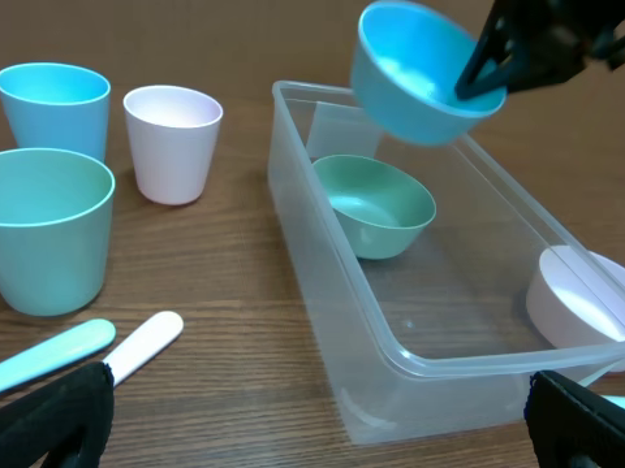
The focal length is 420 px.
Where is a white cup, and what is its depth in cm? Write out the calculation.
Pixel: (172, 115)
Edge pixels: (173, 86), (173, 204)
Apparent span = 204 − 86 = 118 px
True span ≈ 10.2 cm
Depth = focal length × true span / apparent span = 420 × 10.2 / 118 = 36.3 cm
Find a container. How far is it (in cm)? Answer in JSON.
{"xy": [432, 346], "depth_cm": 32.4}
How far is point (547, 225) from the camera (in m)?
0.319
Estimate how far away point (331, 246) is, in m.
0.246
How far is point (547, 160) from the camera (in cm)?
71.3
